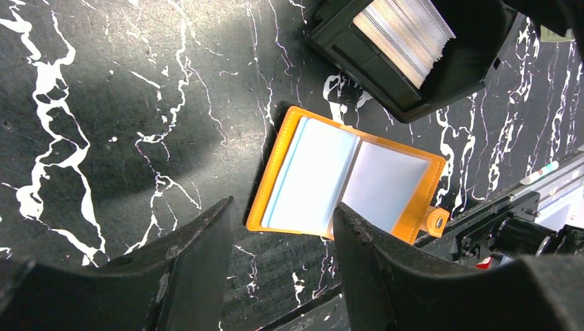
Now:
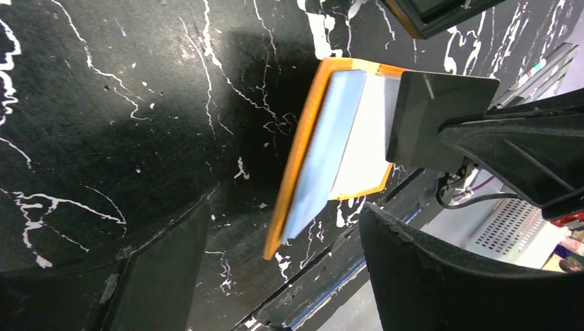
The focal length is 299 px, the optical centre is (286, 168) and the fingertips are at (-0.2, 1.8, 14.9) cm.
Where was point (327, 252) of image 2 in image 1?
[338, 293]
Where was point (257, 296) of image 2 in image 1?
[273, 310]
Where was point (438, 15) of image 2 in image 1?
[411, 108]
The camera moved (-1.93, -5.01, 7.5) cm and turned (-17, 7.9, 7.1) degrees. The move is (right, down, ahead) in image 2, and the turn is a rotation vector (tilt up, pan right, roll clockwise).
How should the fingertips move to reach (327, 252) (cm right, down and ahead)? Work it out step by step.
Match in image 1: (338, 293)
Lens distortion: small
Corrected for the turn = (338, 293) rotated by (17, -7.9, -7.1) degrees = (302, 193)
Disparity in y = 193 - 252 = -59 px
Pixels from centre = 193 - 168 = 25 px
Depth = (focal length * move down - pixels from centre * move ahead) / disparity = (299 * (-5.01) - 25 * 7.5) / (-59) = (-1497.99 - 187.5) / (-59) = -1685.49 / (-59) = 28.6 cm
Right of the camera = (x - centre x) * depth / focal length = (327 - 286) * 28.6 / 299 = 3.9 cm
Down from the camera = (y - centre y) * depth / focal length = (252 - 168) * 28.6 / 299 = 8.0 cm
Offset = (right, down, depth) - fingertips = (3.9, 8.0, 28.6) - (-0.2, 1.8, 14.9) = (4.1, 6.2, 13.7) cm
Between the fingers? no
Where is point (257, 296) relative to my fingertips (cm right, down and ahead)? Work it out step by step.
Match in image 1: (273, 310)
Lens distortion: small
Corrected for the turn = (273, 310) rotated by (17, -7.9, -7.1) degrees = (245, 216)
Disparity in y = 216 - 296 = -80 px
Pixels from centre = 216 - 168 = 48 px
Depth = (focal length * move down - pixels from centre * move ahead) / disparity = (299 * (-5.01) - 48 * 7.5) / (-80) = (-1497.99 - 360) / (-80) = -1857.99 / (-80) = 23.2 cm
Right of the camera = (x - centre x) * depth / focal length = (257 - 286) * 23.2 / 299 = -2.3 cm
Down from the camera = (y - centre y) * depth / focal length = (296 - 168) * 23.2 / 299 = 9.9 cm
Offset = (right, down, depth) - fingertips = (-2.3, 9.9, 23.2) - (-0.2, 1.8, 14.9) = (-2.1, 8.1, 8.3) cm
Between the fingers? no
